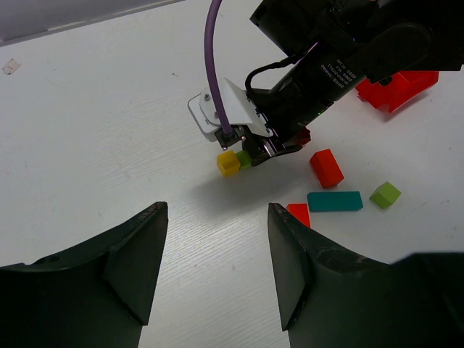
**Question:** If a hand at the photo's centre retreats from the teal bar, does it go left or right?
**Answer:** Left.

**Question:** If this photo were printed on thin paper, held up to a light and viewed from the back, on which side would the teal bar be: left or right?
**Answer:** Left.

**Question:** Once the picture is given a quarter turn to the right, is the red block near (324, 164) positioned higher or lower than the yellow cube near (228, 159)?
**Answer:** Lower.

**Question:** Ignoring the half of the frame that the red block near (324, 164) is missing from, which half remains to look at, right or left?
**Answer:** Right.

